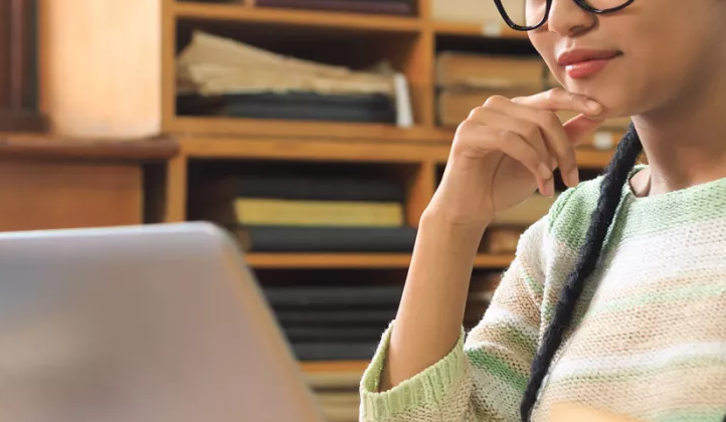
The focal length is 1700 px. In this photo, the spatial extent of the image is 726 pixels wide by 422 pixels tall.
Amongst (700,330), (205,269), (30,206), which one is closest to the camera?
(205,269)

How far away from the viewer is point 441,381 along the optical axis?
1.23m

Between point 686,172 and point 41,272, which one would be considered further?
point 686,172

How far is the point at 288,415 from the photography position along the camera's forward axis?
741mm

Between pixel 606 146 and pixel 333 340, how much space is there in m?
0.65

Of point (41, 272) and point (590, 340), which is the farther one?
point (590, 340)

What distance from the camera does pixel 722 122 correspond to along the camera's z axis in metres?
1.25

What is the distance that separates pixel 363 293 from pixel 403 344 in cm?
154

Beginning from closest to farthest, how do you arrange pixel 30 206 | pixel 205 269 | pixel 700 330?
pixel 205 269
pixel 700 330
pixel 30 206

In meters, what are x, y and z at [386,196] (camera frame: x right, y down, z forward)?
(0.04, -0.02, 2.86)

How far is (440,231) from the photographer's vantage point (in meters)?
1.28

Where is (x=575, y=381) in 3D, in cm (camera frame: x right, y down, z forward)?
(15, 12, 123)

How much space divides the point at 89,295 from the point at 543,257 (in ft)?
2.08

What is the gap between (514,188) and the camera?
1292mm

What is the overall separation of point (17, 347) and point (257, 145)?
1.85 meters

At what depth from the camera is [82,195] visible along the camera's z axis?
262 centimetres

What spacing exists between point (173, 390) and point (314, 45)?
2317mm

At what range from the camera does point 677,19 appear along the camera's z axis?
1.20 m

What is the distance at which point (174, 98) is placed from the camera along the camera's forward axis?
8.85 ft

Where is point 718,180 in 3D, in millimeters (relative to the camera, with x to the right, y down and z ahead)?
(259, -22, 1233)

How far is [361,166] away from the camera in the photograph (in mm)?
2996

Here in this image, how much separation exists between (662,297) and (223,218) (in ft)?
5.34

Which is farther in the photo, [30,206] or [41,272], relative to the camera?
[30,206]
